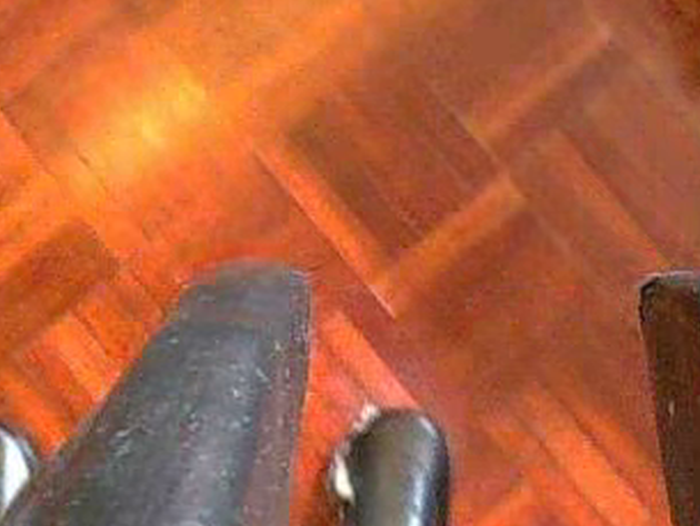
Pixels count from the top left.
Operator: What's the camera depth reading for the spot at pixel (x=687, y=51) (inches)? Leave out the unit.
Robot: 26.1
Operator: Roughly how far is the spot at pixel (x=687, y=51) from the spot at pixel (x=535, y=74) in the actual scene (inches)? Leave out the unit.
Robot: 4.5
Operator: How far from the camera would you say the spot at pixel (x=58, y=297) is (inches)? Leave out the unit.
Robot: 27.6
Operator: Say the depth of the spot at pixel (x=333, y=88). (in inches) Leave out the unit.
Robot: 27.2
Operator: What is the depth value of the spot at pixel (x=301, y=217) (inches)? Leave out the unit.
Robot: 27.1
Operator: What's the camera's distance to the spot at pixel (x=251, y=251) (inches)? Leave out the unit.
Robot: 27.1
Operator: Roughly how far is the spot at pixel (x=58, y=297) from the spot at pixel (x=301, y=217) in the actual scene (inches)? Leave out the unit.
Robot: 7.4
